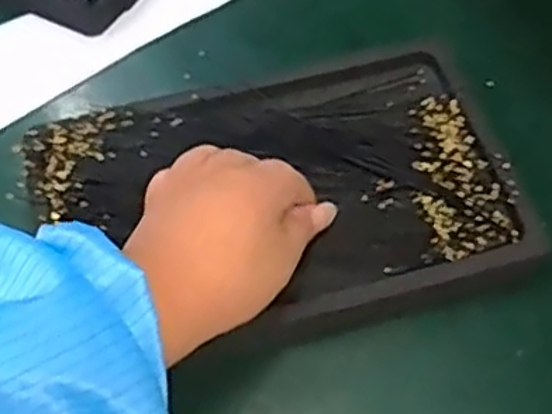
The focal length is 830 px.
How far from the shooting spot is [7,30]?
1.735ft

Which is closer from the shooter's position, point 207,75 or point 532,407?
point 532,407

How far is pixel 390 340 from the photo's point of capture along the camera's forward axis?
0.401 m

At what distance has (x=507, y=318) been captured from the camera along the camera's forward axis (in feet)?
1.345

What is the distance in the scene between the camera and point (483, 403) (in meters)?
0.389

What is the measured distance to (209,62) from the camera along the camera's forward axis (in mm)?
496

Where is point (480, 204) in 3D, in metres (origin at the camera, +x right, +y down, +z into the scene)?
(0.107, -0.001, 0.430)

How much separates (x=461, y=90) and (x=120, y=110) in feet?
0.636

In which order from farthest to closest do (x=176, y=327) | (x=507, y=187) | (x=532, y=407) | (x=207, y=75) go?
(x=207, y=75)
(x=507, y=187)
(x=532, y=407)
(x=176, y=327)

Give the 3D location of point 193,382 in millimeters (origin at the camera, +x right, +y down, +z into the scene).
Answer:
(-38, 82, 392)

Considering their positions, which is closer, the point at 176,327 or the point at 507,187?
the point at 176,327

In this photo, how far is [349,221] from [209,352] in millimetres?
97

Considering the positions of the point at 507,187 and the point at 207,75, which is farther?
the point at 207,75

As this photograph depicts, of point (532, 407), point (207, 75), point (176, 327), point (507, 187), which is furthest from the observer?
point (207, 75)

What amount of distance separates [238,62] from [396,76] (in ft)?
0.308

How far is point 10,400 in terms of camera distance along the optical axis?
27.0cm

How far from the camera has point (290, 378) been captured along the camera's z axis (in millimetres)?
394

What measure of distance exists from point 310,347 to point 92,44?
25.1 centimetres

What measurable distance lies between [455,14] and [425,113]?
0.390 ft

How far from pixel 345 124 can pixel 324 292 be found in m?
0.106

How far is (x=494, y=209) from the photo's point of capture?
0.429 metres

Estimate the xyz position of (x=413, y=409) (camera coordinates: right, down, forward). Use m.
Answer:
(0.064, 0.094, 0.387)

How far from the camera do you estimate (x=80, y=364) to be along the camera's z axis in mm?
284
